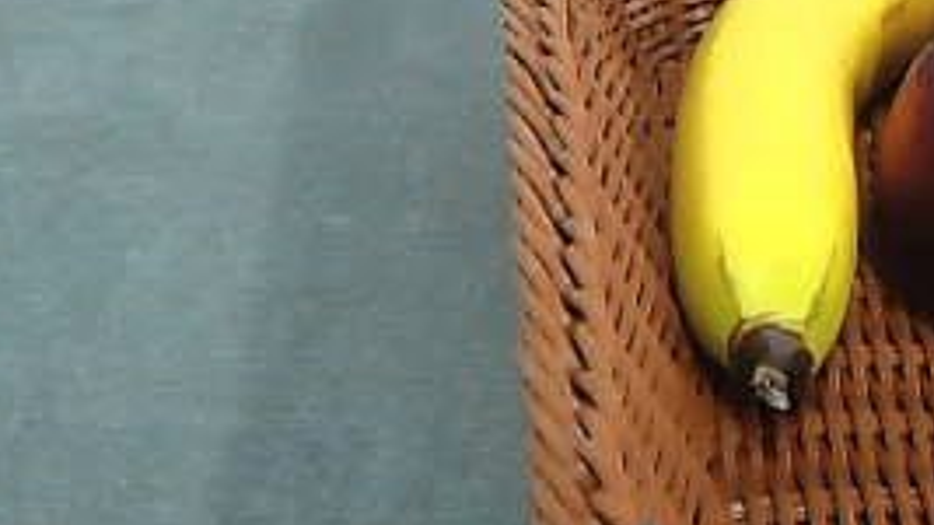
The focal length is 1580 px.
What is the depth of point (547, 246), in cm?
25.3
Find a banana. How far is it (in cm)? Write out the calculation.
Position in the image: (827, 22)
Opposite edges: (681, 100), (857, 159)
Size in pixels = √((857 − 681)² + (159 − 100)²) = 186 px
True size ≈ 3.8 cm
Distance from the camera = focal length × true size ÷ size in pixels = 1580 × 3.8 ÷ 186 = 32.3 cm
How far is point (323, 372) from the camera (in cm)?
32.3
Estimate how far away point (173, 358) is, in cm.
32.6
